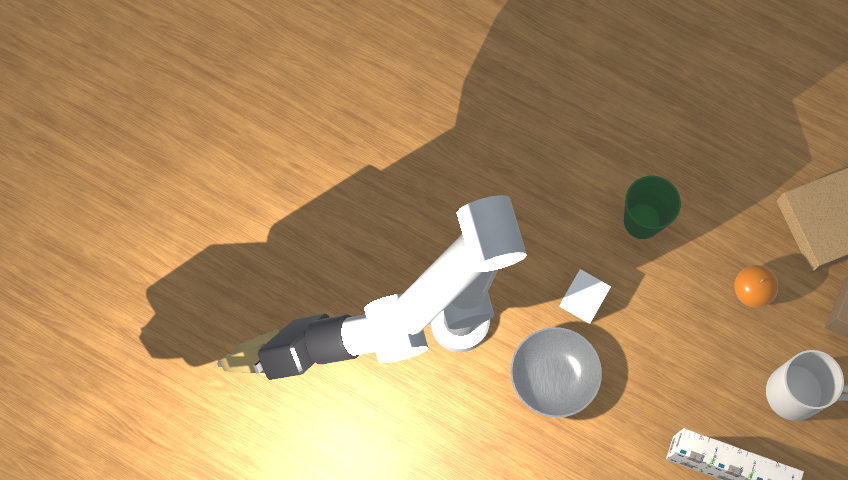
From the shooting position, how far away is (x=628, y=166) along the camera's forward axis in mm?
2359

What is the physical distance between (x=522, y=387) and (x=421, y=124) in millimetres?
458

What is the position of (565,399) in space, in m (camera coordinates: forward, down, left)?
(2.249, 0.244, -0.216)

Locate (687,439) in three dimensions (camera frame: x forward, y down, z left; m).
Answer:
(2.151, 0.292, -0.385)

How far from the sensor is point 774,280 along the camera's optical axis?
225.6cm

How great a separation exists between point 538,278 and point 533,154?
20.5 centimetres

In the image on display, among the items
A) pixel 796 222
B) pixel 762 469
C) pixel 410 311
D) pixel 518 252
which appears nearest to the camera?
pixel 518 252

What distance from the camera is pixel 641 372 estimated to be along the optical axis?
226.9 cm

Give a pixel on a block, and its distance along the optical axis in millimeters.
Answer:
[585,296], 2244 millimeters

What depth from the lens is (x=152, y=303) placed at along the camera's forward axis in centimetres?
228.7

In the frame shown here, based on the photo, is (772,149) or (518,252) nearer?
(518,252)

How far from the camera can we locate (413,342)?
192.1 centimetres

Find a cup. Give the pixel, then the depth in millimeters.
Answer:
[650, 206], 2337 millimeters

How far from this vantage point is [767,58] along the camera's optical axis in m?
2.41

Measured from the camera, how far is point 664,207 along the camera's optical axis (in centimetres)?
230.1

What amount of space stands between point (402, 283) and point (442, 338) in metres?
0.12

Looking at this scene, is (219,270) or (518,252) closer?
(518,252)

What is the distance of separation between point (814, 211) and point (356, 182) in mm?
720

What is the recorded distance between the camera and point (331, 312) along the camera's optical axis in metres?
2.29
